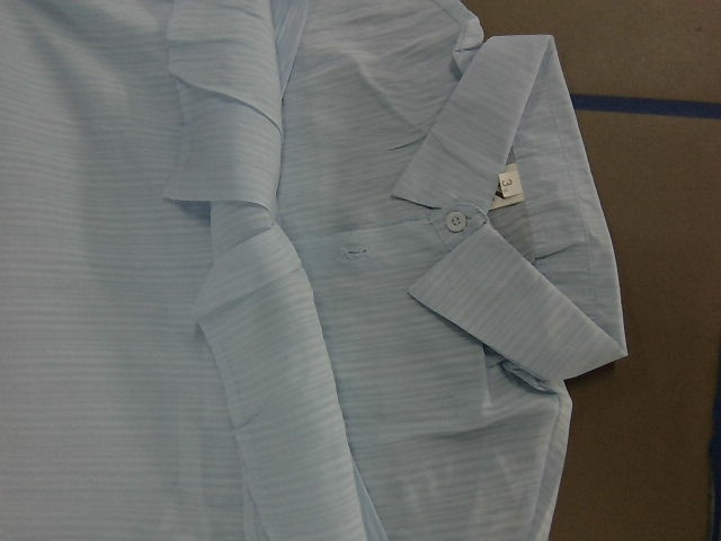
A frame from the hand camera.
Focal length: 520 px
- the surface at (448, 401) → the surface at (661, 298) length (centimeters): 13
- viewer distance to the surface at (448, 401) (centimeters): 28
- camera-to-surface at (320, 183) distance (centimeters): 32
